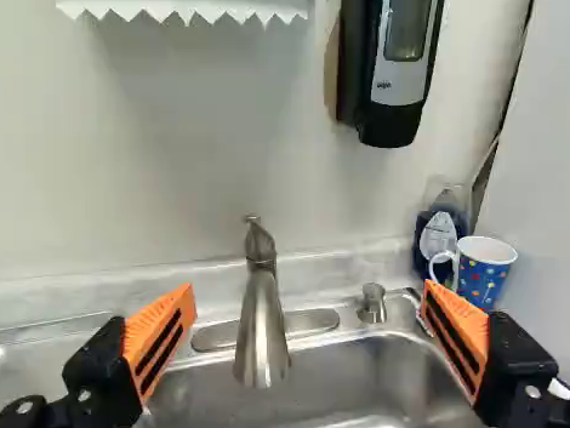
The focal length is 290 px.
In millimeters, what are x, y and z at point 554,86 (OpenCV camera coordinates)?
(376, -178, 375)

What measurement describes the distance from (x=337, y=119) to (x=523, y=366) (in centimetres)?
44.1

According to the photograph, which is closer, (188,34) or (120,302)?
(188,34)

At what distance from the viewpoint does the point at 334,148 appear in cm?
51.0

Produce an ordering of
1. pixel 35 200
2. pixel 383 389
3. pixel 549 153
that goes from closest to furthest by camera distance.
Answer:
1. pixel 549 153
2. pixel 35 200
3. pixel 383 389

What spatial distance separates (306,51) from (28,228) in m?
0.522

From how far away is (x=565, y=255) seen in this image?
14.61 inches

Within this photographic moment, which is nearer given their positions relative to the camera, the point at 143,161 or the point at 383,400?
the point at 143,161

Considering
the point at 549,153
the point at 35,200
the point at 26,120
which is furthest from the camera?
the point at 35,200

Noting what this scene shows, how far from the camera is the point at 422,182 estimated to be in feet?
1.832

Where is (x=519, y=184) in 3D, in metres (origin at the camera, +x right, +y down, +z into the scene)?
(0.380, -0.047, 0.441)

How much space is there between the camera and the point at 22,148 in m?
0.444

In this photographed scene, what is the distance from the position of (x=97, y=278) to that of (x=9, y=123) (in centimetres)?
26.9

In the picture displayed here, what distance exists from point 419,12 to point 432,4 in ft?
0.063

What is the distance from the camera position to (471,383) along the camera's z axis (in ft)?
0.392

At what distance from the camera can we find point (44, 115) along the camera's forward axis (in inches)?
16.99

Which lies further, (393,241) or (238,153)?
(393,241)

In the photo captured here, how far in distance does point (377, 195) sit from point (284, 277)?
0.804 feet

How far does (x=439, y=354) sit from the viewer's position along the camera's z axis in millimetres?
448

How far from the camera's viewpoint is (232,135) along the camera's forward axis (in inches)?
18.84

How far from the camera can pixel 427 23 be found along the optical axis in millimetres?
359

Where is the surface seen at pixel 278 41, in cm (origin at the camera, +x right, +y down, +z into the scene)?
(-0.9, -25.2, 43.3)

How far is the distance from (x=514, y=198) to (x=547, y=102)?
0.149 meters
